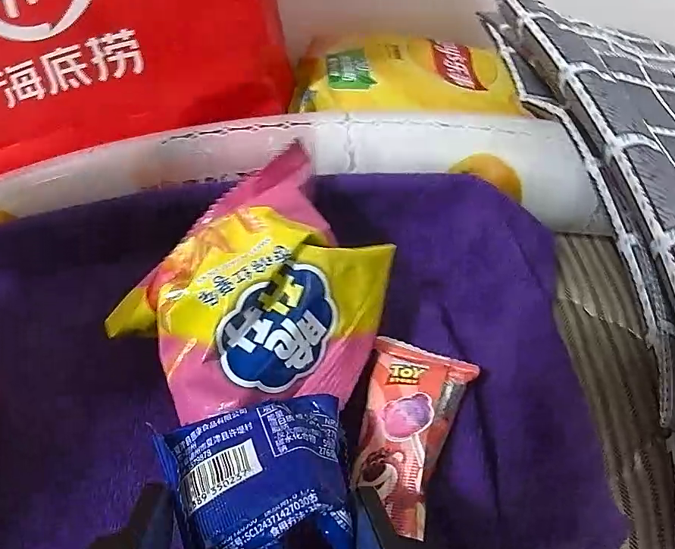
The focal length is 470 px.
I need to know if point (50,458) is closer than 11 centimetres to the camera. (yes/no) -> No
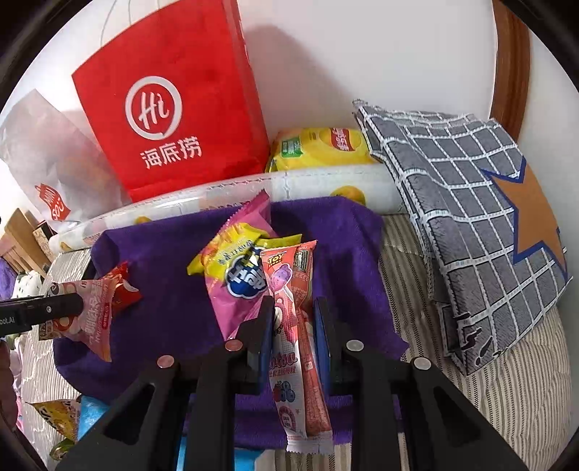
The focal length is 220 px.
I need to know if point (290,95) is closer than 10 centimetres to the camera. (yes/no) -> No
